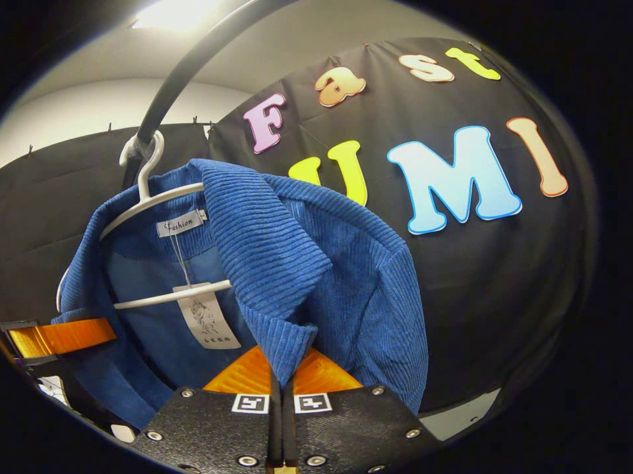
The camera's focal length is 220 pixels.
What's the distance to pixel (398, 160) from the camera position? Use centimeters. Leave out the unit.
57.4
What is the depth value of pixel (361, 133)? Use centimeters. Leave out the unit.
63.7
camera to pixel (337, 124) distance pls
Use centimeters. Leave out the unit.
68.2
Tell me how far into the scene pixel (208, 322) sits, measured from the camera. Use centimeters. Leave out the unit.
17.0
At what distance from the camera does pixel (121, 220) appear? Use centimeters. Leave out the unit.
13.4
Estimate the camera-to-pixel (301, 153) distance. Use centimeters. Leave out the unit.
79.7
